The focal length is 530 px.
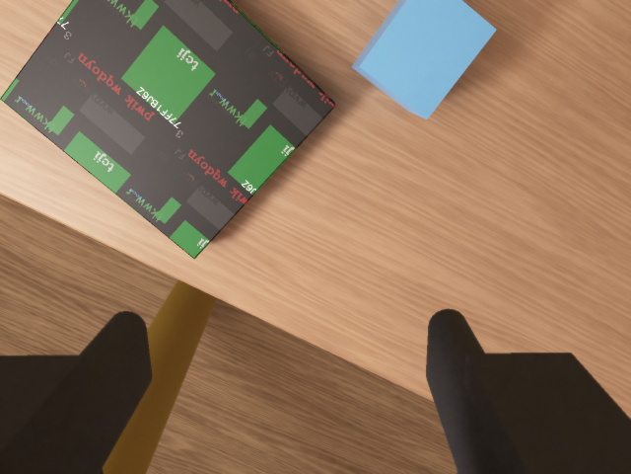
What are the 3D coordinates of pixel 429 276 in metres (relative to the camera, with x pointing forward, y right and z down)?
(0.298, 0.064, 0.022)

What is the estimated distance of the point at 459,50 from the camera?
0.219 meters

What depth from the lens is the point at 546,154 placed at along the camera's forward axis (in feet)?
0.912

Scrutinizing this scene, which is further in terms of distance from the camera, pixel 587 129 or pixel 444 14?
pixel 587 129

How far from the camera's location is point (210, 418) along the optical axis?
1.219 m

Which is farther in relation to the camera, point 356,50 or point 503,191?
point 503,191

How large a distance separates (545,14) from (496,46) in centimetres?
2.7

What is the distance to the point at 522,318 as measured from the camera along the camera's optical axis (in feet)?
1.006

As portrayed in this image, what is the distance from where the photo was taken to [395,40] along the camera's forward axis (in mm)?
218

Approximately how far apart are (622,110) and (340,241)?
6.29 inches

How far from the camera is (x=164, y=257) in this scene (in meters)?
0.293

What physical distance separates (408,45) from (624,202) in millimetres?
157

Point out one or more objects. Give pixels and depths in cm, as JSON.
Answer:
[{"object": "block", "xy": [423, 51], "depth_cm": 21.9}, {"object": "box", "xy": [170, 107], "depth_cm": 24.7}]

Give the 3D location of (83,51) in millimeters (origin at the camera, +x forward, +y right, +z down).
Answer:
(239, -105, -83)

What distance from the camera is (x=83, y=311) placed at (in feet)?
3.724

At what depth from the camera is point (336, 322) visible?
30.6 cm

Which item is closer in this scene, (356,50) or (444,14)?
(444,14)

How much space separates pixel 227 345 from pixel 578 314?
0.943m
